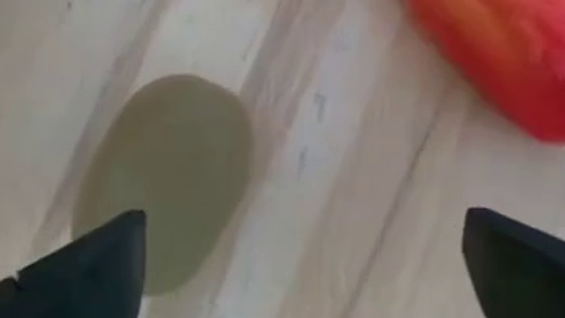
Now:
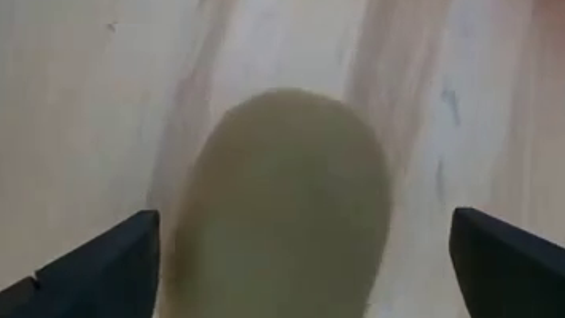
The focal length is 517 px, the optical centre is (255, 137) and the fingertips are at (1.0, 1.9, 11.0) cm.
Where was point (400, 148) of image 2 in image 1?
[276, 134]
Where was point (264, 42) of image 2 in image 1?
[188, 37]
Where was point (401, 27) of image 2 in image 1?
[293, 42]
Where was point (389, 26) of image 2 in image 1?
[284, 39]
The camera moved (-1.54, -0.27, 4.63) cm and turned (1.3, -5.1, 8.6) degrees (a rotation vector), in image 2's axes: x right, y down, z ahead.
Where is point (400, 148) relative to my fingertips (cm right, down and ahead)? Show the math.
Match in image 1: (276, 134)
Lens distortion: small
With the camera's turn undone = (276, 134) rotated by (-1.3, 5.1, -8.6) degrees = (322, 139)
Parallax in x = 322 - 400 = -78 px
Pixels from centre = 322 - 255 = 67 px
Depth = (focal length * move right - pixels from centre * move ahead) / parallax = (517 * (-1.54) - 67 * 4.63) / (-78) = (-796.18 - 310.21) / (-78) = -1106.39 / (-78) = 14.2 cm
Right of the camera = (x - centre x) * depth / focal length = (400 - 255) * 14.2 / 517 = 4.0 cm
Down from the camera = (y - centre y) * depth / focal length = (148 - 137) * 14.2 / 517 = 0.3 cm
Offset = (right, down, depth) - fingertips = (4.0, 0.3, 14.2) - (1.0, 1.9, 11.0) = (3.0, -1.6, 3.2) cm
Between the fingers? no
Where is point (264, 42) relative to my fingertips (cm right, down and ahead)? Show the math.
Match in image 1: (188, 37)
Lens distortion: small
With the camera's turn undone = (188, 37) rotated by (-1.3, 5.1, -8.6) degrees = (221, 57)
Parallax in x = 221 - 264 = -43 px
Pixels from centre = 221 - 255 = -34 px
Depth = (focal length * move right - pixels from centre * move ahead) / parallax = (517 * (-1.54) - (-34) * 4.63) / (-43) = (-796.18 - (-157.42)) / (-43) = -638.76 / (-43) = 14.9 cm
Right of the camera = (x - centre x) * depth / focal length = (264 - 255) * 14.9 / 517 = 0.3 cm
Down from the camera = (y - centre y) * depth / focal length = (42 - 137) * 14.9 / 517 = -2.7 cm
Offset = (right, down, depth) - fingertips = (0.3, -2.7, 14.9) - (1.0, 1.9, 11.0) = (-0.7, -4.6, 3.9) cm
Between the fingers? no
